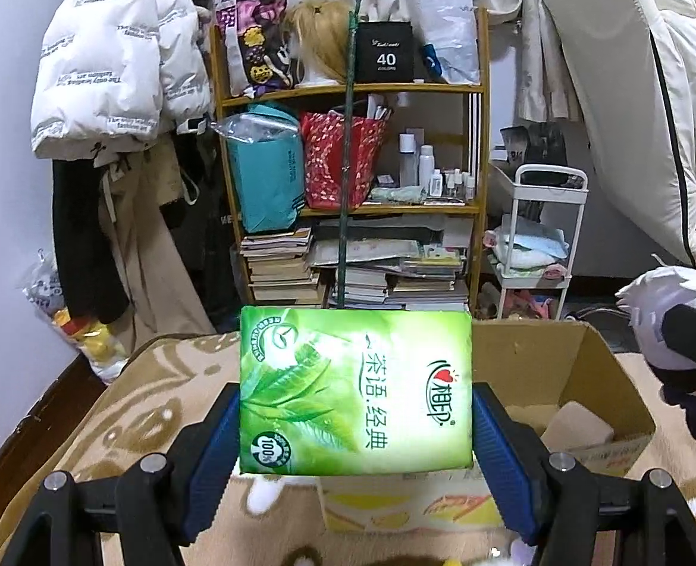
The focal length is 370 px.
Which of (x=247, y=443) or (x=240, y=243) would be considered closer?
(x=247, y=443)

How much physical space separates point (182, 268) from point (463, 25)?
0.988m

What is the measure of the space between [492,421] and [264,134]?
866 millimetres

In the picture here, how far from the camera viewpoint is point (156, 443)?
32.6 centimetres

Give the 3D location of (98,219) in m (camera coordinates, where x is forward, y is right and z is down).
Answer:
(0.776, -0.642, -0.167)

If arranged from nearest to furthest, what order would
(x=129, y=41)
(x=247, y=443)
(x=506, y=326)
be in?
(x=247, y=443), (x=506, y=326), (x=129, y=41)

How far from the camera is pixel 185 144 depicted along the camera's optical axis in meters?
0.973

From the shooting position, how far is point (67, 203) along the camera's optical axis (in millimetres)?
705

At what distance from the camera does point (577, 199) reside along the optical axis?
71.9 centimetres

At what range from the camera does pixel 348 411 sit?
0.100 metres

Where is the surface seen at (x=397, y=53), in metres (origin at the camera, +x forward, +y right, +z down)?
(0.773, 0.118, -0.566)

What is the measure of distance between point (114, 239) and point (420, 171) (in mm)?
863

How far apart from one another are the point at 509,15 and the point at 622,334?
3.548ft

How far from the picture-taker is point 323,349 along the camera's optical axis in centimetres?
10.5

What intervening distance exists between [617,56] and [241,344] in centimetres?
90.4

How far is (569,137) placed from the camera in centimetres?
99.6

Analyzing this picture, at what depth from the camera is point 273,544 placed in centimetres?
23.2

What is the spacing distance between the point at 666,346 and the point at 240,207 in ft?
3.175

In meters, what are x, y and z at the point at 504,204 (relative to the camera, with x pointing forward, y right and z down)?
(0.986, 0.453, -0.231)

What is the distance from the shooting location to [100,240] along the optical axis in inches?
31.23

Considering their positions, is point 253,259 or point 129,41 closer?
point 129,41

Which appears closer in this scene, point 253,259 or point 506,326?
point 506,326

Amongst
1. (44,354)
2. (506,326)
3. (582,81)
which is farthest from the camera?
(44,354)
